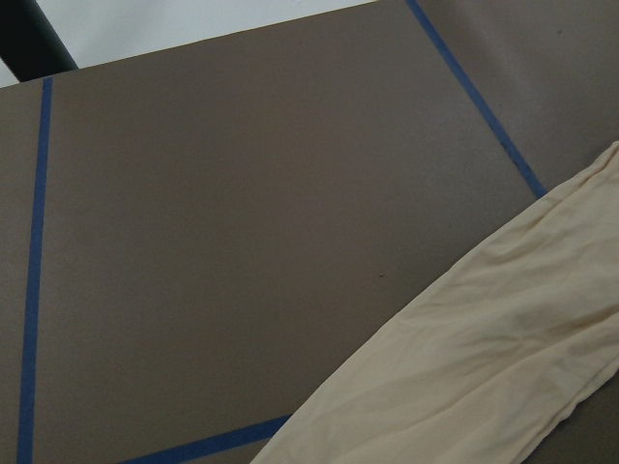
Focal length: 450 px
Looking at pixel [531, 31] and pixel [198, 210], the camera sits closer to pixel [198, 210].
Of the two, pixel [509, 366] and pixel [355, 101], the farther is pixel [355, 101].
Measured from the camera, pixel [387, 241] is 34.6 cm away.
